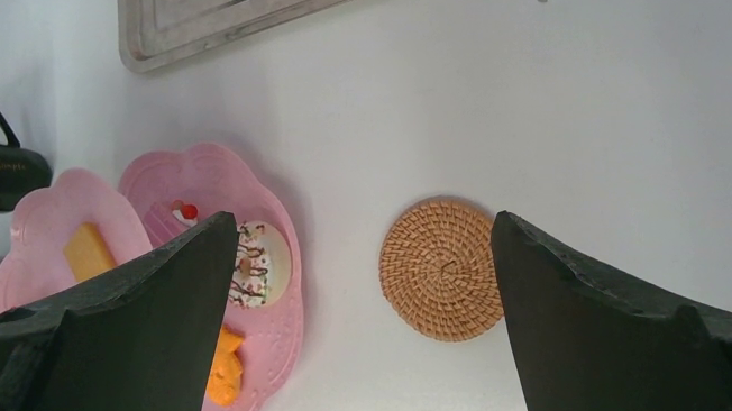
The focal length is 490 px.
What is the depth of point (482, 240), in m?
0.334
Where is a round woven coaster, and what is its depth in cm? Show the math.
Position in the image: (437, 266)
Endpoints: (430, 201), (446, 340)
Size in pixels = √((446 − 430)² + (340 − 201)²) = 140 px
Physical size ≈ 9.8 cm
Depth = focal length × physical size / size in pixels = 490 × 9.8 / 140 = 34.3 cm
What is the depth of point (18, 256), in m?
0.377
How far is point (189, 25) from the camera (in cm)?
48.1
